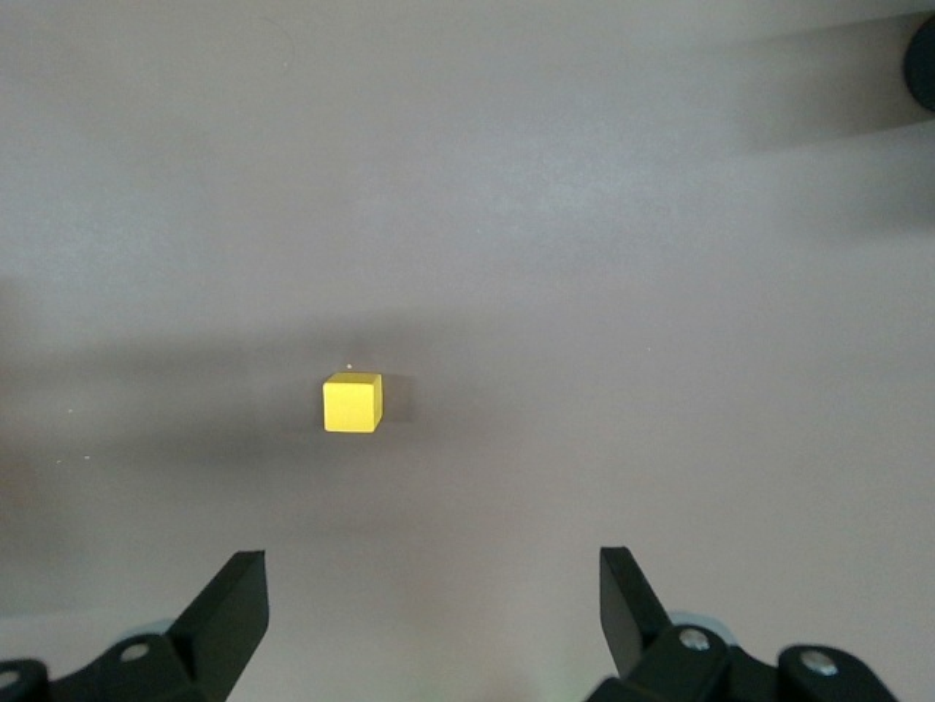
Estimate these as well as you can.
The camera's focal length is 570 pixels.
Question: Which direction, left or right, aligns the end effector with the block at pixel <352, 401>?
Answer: left

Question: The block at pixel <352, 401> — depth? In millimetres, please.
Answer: 542

